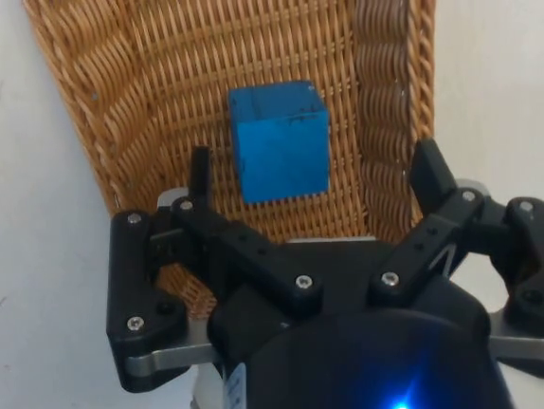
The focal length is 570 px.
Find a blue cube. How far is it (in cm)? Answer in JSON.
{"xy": [280, 119], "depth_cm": 30.1}
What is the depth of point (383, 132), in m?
0.35
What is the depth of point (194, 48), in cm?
33.1
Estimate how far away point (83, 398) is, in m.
0.51
